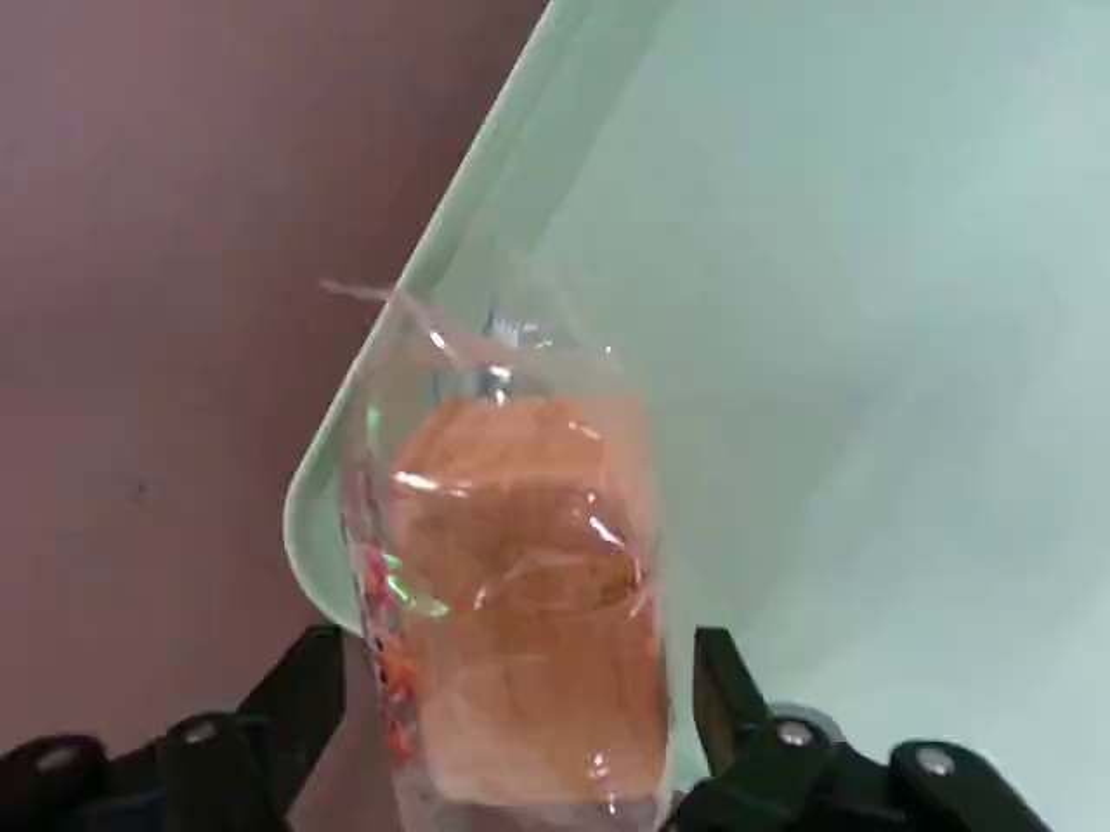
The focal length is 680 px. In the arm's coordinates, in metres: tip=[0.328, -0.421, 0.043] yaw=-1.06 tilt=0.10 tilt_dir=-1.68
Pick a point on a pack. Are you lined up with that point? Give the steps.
Pack: at (512, 598)
Going straight down, the gripper lands at: (522, 643)
Offset right in the picture ≈ -0.002 m
Offset up in the picture ≈ 0.022 m
Picture right, in the arm's axes = (cos(yaw), sin(yaw)) = (cos(-1.06), sin(-1.06)) = (0.489, -0.872)
Picture up, in the arm's axes = (-sin(yaw), cos(yaw)) = (0.872, 0.489)
Move = offset right × picture right + offset up × picture up = -0.002 × (0.489, -0.872) + 0.022 × (0.872, 0.489) = (0.018, 0.013) m
Goal = tip + move = (0.328, -0.421) + (0.018, 0.013) = (0.346, -0.408) m
Distance to move = √(0.018² + 0.013²) = 0.022 m
Lined up (within 0.02 m)? 0.022 ≥ 0.02, so no
